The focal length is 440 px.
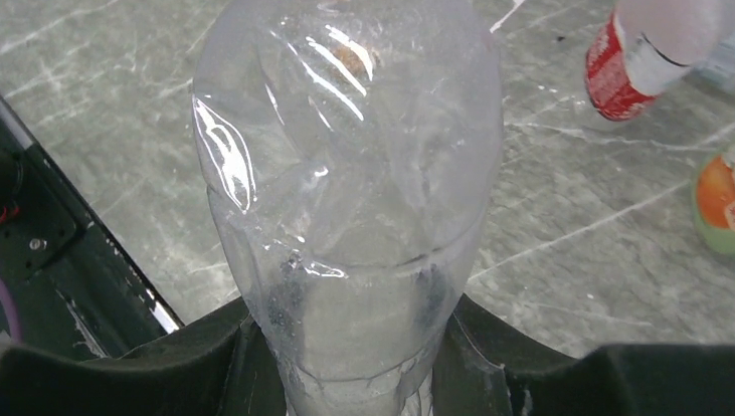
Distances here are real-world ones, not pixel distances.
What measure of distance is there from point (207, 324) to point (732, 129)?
0.422 metres

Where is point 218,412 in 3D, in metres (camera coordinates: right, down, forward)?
(-0.025, 0.034, 0.072)

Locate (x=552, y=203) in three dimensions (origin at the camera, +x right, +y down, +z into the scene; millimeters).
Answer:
(151, -4, 350)

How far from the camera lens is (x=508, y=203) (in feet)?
1.168

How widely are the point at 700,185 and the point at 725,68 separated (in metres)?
0.093

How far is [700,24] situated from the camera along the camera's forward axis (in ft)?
0.750

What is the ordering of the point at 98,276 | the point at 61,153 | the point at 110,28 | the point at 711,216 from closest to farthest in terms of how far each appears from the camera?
the point at 711,216 → the point at 98,276 → the point at 61,153 → the point at 110,28

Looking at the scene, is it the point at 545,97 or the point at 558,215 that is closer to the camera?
the point at 558,215

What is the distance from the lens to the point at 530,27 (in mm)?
392

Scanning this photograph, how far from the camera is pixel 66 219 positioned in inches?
16.08

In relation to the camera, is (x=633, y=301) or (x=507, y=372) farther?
(x=633, y=301)

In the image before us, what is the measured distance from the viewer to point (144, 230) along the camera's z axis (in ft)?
1.322

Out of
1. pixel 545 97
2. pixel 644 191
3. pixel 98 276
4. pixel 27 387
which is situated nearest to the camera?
pixel 27 387

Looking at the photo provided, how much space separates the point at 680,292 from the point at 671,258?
0.086ft

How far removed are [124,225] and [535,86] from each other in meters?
0.392

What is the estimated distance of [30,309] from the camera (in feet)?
1.298

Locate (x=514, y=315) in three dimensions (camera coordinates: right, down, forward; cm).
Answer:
(11.4, 8.3, 33.4)

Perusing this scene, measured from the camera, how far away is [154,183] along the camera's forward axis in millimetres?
413

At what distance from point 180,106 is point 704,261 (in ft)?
1.551

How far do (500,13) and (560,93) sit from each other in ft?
0.314

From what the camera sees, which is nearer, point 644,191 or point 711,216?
point 711,216

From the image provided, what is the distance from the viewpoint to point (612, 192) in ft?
1.132

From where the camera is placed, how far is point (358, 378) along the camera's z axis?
0.066 metres
